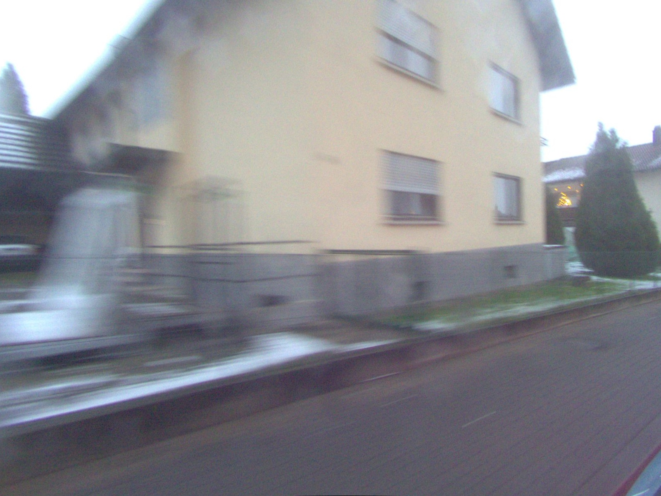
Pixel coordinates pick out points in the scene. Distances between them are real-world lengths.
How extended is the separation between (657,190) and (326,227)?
95.8 ft

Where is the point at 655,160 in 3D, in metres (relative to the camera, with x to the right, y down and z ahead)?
(21.75, -5.65, 26.40)

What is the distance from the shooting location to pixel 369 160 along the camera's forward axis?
23.5 feet

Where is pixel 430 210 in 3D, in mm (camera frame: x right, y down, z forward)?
(2266, -819, 9159)

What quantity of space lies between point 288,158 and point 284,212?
2.81 ft

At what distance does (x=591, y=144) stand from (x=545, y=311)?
11883mm

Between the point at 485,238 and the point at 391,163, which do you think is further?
the point at 485,238

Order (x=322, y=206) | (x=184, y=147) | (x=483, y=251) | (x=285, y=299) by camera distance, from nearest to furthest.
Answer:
(x=322, y=206) < (x=285, y=299) < (x=184, y=147) < (x=483, y=251)

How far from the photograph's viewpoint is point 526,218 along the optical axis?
12012mm

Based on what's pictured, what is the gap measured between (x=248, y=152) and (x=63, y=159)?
1205 cm

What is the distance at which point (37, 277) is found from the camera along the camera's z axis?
250 centimetres

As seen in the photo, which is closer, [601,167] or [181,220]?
[181,220]

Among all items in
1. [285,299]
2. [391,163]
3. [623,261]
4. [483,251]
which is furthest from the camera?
[623,261]

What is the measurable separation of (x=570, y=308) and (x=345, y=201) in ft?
14.4

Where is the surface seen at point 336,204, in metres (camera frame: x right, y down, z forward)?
(0.11, -0.68, 6.66)

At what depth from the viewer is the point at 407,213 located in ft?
26.4

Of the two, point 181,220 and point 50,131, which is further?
point 50,131

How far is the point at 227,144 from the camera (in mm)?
8143

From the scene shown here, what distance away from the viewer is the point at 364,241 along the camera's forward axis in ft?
23.2

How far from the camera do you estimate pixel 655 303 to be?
943 centimetres

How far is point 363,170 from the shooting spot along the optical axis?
7.08 meters

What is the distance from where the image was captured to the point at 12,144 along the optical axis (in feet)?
50.1

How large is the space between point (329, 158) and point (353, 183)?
659 mm
